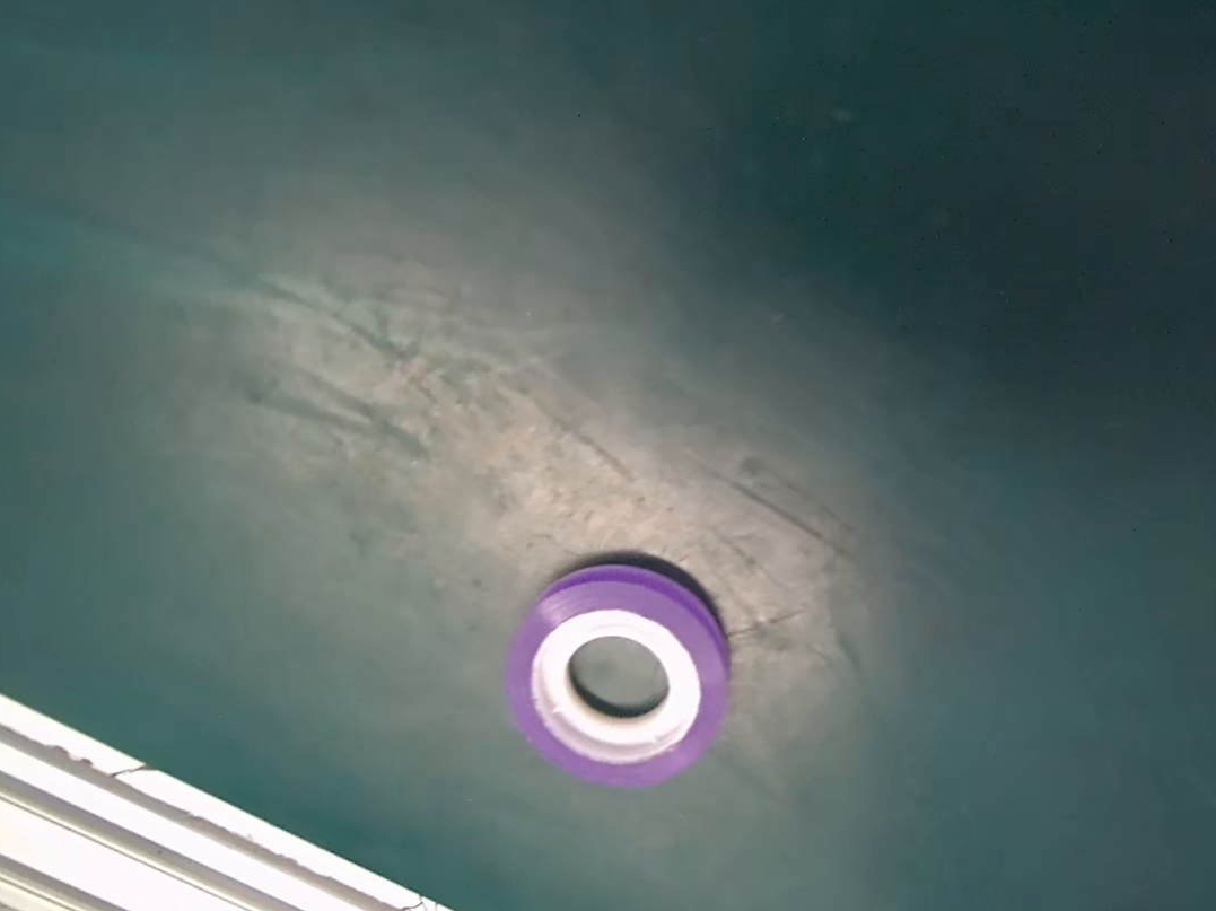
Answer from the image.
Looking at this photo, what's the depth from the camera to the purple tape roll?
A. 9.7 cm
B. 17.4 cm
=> B
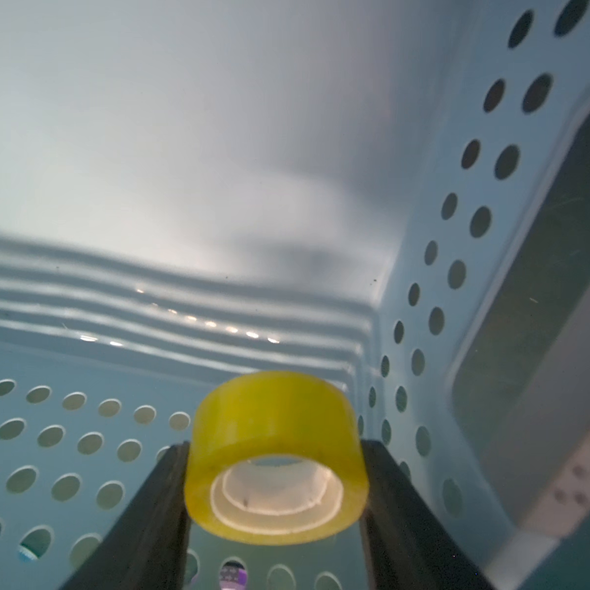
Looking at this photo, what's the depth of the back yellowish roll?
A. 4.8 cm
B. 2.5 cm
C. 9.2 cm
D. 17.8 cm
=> C
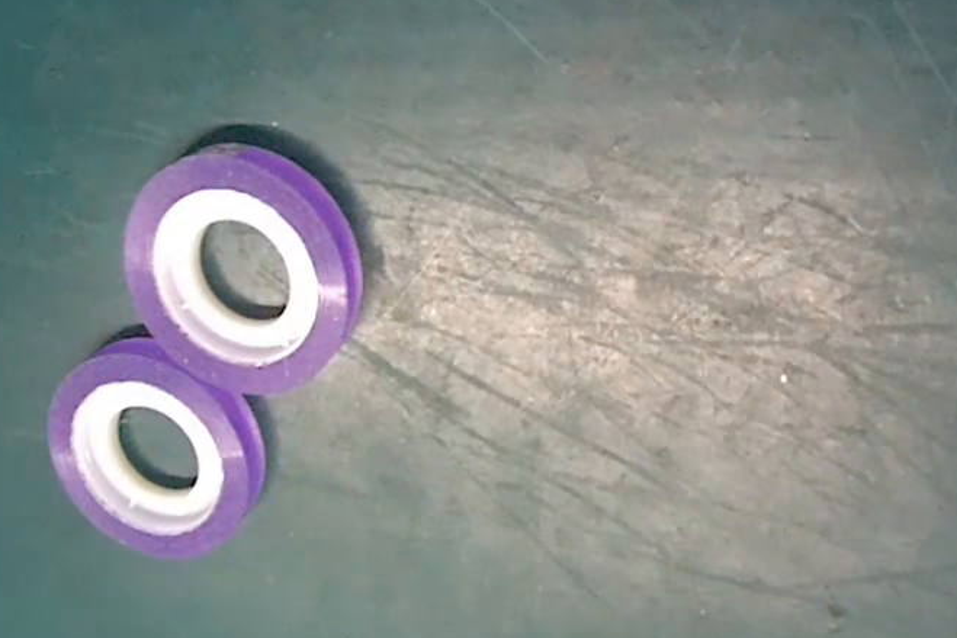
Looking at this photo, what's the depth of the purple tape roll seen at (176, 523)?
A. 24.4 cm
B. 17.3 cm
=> A
